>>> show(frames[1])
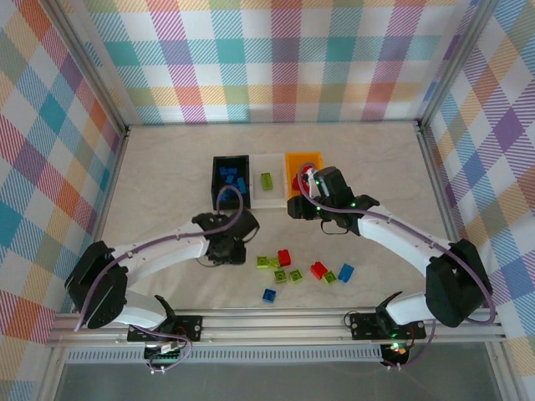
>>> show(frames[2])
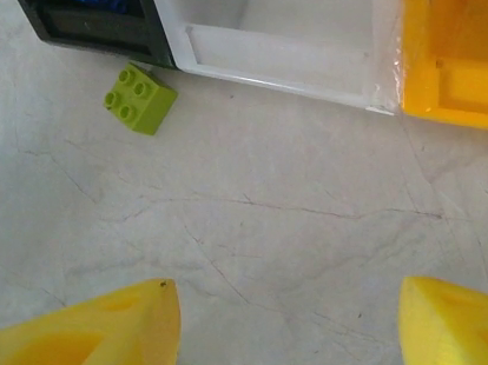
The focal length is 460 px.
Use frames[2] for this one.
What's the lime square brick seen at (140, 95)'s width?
I'd estimate 0.04 metres.

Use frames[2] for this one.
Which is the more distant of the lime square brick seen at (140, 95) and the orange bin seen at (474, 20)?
Farther: the lime square brick

